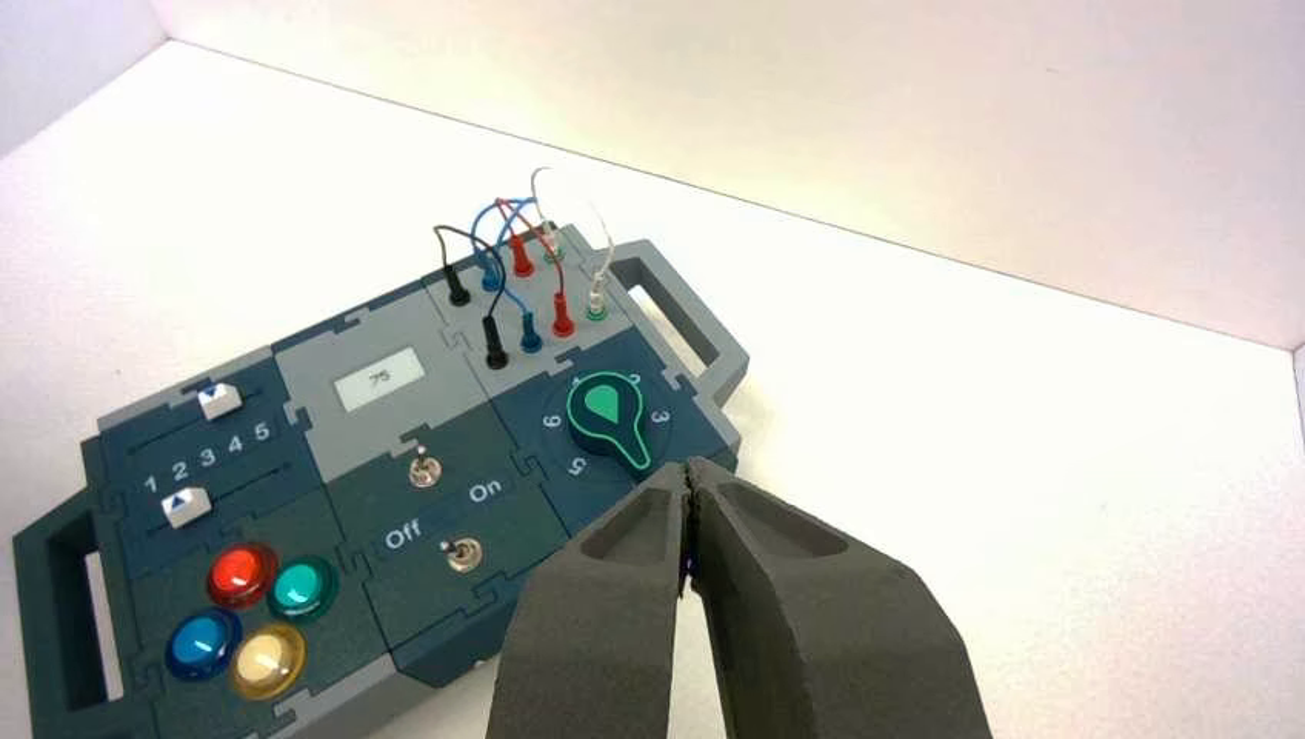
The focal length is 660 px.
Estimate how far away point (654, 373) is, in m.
0.39
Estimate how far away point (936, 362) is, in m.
0.48
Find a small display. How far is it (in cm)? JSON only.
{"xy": [379, 376], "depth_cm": 38.9}
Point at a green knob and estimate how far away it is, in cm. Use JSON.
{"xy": [610, 419], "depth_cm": 34.9}
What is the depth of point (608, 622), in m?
0.07
